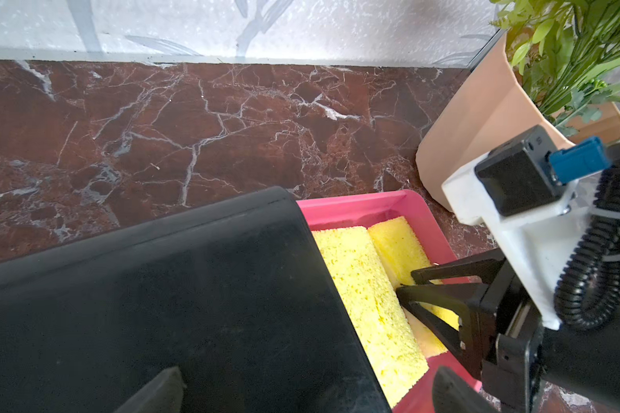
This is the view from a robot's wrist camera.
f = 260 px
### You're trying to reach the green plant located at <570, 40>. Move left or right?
right

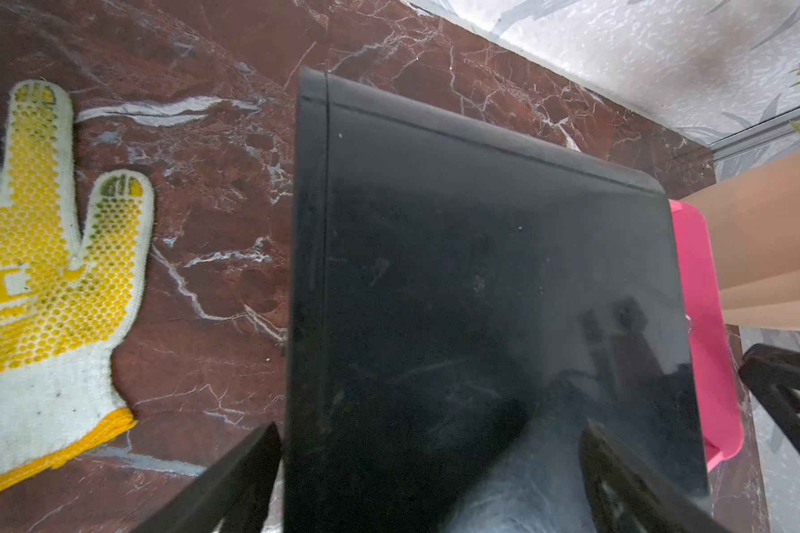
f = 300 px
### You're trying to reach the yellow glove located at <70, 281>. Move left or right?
left

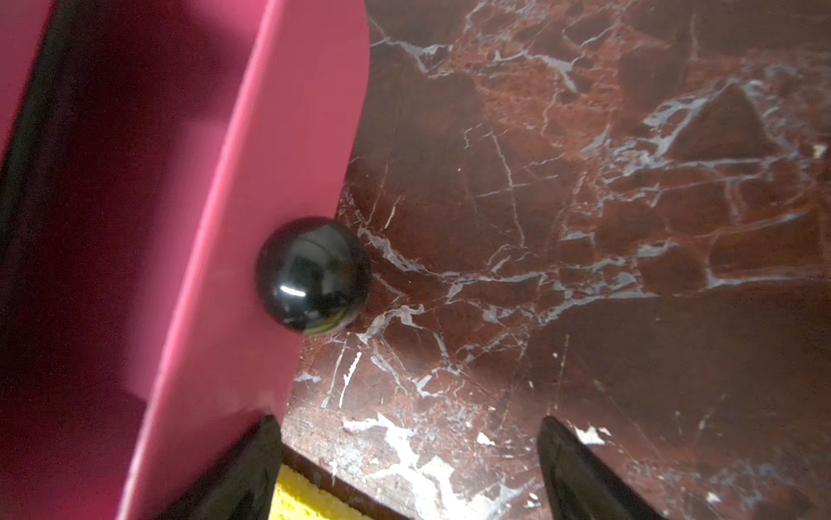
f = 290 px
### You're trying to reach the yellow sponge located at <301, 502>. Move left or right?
left

